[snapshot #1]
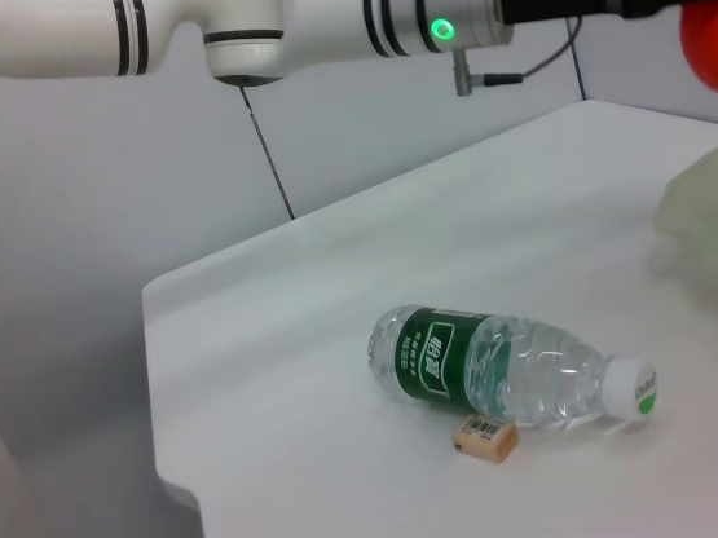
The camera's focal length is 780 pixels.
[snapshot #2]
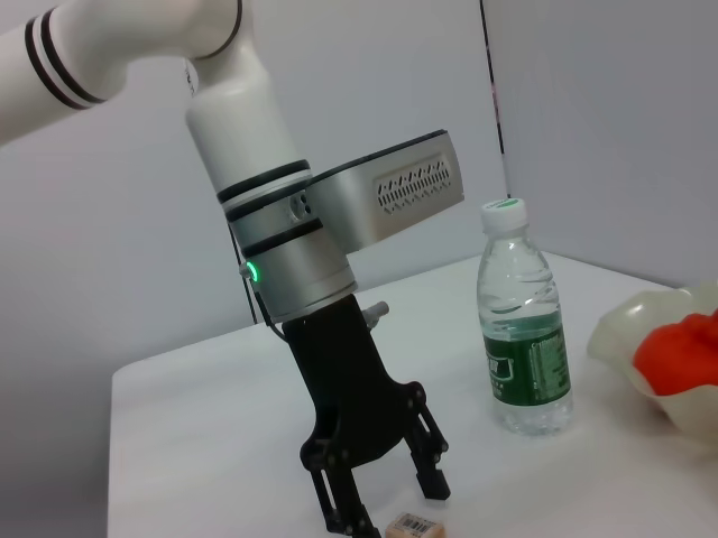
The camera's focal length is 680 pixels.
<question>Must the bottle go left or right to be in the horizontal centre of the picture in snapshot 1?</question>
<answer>left</answer>
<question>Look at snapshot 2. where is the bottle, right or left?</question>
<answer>right</answer>
